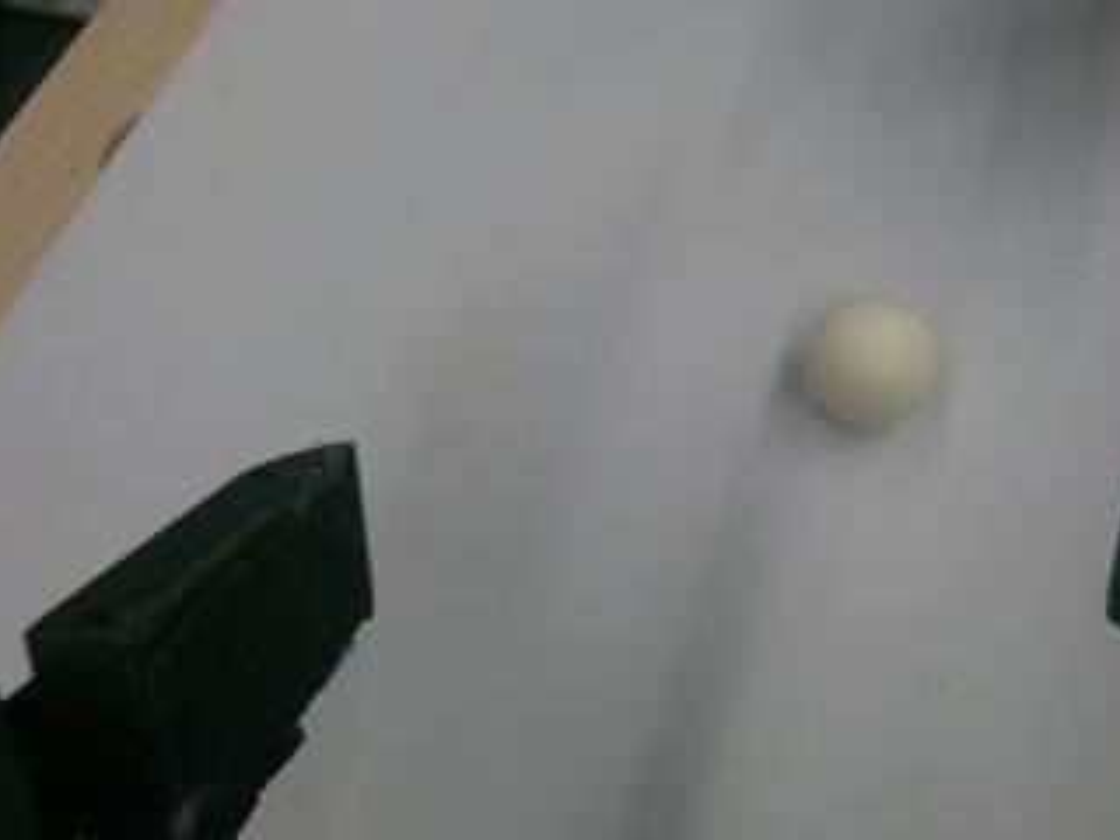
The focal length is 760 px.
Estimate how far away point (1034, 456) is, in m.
0.242
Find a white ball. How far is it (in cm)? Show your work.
Position in the image: (876, 344)
Opposite edges: (806, 362), (939, 362)
Span in pixels = 939 - 806 = 133 px
Real span ~ 3.9 cm
Depth = focal length * real span / span in pixels = 760 * 3.9 / 133 = 22.3 cm
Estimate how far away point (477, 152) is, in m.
0.316
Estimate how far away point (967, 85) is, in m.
0.301
